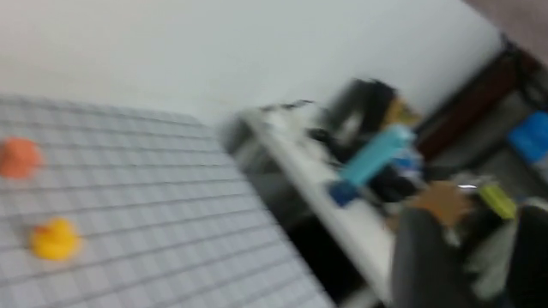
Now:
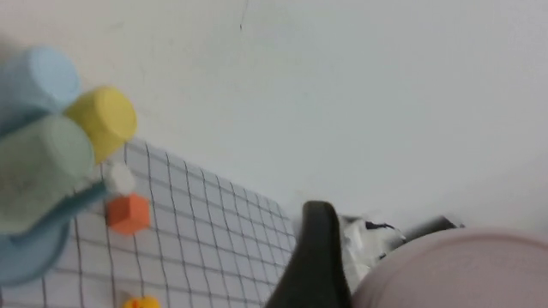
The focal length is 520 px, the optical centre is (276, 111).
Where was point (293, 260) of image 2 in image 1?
on the gripper
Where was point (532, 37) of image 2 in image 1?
out of view
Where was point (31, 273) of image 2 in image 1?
out of view
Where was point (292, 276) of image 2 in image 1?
on the gripper
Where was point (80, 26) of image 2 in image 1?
out of view
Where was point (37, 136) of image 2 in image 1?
out of view
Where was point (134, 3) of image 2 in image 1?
out of view
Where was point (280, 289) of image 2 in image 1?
on the gripper
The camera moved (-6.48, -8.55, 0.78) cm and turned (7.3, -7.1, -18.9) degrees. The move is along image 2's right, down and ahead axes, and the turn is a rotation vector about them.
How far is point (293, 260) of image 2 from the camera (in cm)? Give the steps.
In image 1: it moves with the camera, so can't triangulate
Estimated depth ≈ 8.9 cm
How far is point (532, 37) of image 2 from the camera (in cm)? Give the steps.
In image 1: out of view, so can't triangulate
Estimated depth ≈ 73.9 cm
